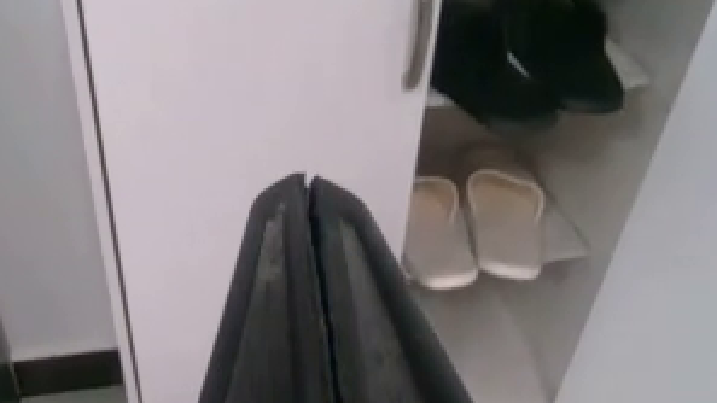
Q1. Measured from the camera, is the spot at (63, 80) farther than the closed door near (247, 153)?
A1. Yep.

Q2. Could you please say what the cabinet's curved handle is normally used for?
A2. Pulling the door open.

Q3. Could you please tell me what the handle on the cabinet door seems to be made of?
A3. The handle seems to be made of metal.

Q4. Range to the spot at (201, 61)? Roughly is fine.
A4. Somewhere near 0.48m.

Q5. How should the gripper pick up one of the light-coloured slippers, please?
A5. Grip it gently by one edge.

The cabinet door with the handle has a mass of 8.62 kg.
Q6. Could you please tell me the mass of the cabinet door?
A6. 8.62 kg

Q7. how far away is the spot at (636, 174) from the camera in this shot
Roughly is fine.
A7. 0.68m from the camera.

